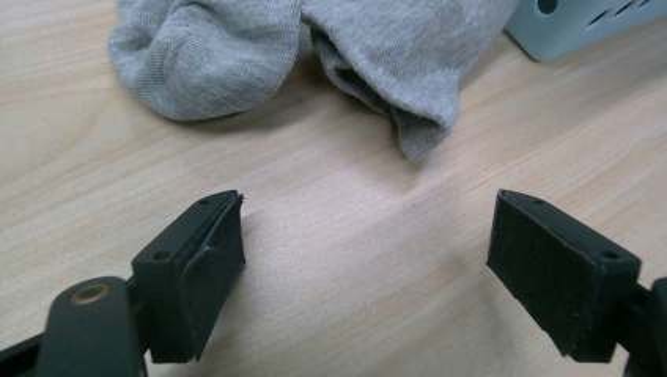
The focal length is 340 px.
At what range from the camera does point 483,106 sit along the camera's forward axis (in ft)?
0.45

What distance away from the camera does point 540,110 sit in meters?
0.14

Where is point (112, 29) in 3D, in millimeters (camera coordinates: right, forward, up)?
(-87, 133, 63)

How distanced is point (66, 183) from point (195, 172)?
1.55 inches

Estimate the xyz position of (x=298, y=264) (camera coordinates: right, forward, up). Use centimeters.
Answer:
(-1.1, 10.5, -2.3)

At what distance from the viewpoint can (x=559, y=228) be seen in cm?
7.1

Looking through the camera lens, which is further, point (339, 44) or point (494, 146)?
point (494, 146)

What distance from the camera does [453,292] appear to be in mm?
108

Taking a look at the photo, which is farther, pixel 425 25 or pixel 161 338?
pixel 425 25

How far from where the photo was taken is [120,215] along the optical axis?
0.346 ft

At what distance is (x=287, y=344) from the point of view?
9.7 centimetres

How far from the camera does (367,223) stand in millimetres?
113

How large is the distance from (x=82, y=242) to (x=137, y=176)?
0.082 ft

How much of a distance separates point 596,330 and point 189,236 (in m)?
0.08

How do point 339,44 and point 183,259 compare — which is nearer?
point 183,259

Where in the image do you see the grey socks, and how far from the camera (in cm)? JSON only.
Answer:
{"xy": [359, 52], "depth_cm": 10.2}

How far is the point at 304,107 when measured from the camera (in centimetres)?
12.8

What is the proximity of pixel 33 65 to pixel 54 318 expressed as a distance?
0.378ft
